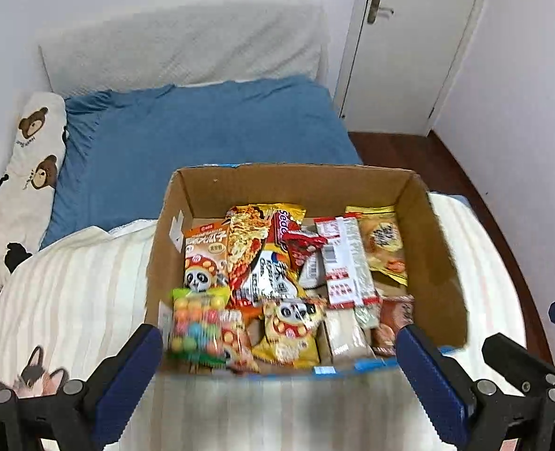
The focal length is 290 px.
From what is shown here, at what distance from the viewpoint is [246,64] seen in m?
1.17

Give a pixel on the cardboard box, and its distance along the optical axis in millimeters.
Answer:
(435, 252), 270 millimeters

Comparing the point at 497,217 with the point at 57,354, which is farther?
the point at 497,217

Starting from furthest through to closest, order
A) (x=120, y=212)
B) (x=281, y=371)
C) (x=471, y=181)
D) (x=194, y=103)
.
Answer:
(x=471, y=181) → (x=194, y=103) → (x=120, y=212) → (x=281, y=371)

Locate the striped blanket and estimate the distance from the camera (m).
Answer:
(88, 280), 0.319 m

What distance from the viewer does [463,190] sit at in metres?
1.56

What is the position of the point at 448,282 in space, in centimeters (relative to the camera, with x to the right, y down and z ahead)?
(16.6, 5.3, 24.5)

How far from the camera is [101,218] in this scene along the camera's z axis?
2.467 ft

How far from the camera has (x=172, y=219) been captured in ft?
1.03

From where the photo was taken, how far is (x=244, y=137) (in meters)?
0.94

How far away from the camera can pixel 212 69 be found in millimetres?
1155

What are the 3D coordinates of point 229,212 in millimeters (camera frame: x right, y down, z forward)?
(-60, -17, 359)

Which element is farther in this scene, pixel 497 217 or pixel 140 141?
pixel 497 217

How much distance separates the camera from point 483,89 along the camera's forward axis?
1.20 m

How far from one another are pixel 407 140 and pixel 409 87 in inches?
16.05

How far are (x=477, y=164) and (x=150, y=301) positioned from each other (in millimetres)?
1831

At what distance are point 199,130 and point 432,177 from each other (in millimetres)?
1361

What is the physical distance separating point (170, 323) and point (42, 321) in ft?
0.69

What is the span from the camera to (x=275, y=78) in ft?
4.05
